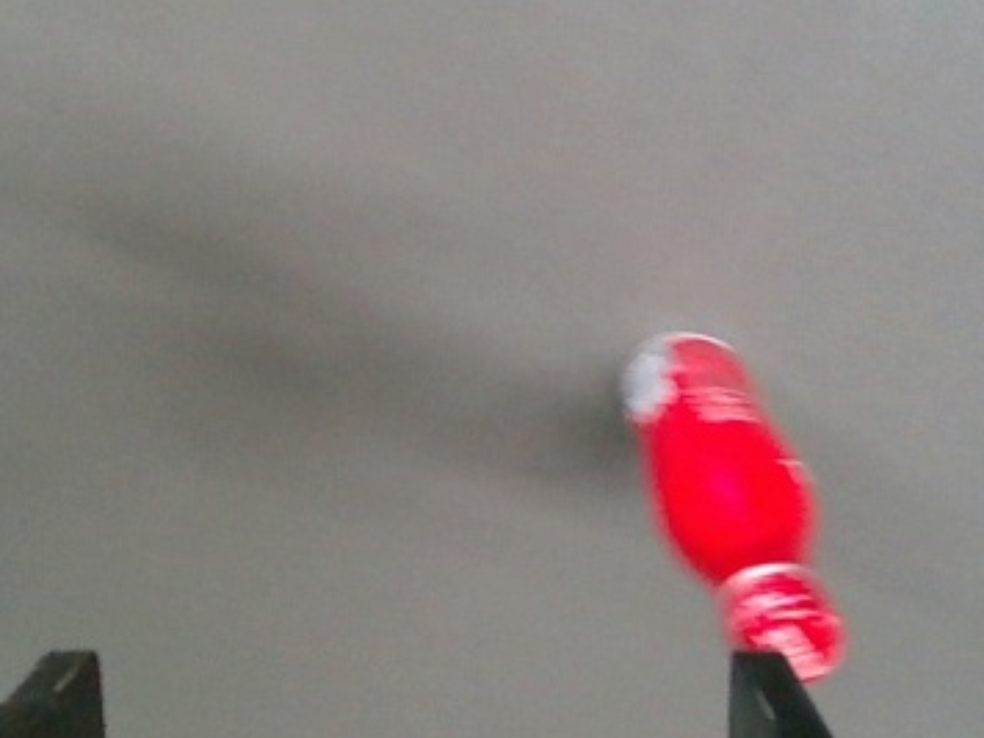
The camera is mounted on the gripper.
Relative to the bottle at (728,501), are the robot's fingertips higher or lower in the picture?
lower
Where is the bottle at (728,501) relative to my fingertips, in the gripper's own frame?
right by 8.8 centimetres, down by 3.0 centimetres and forward by 17.4 centimetres
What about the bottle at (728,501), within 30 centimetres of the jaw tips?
yes
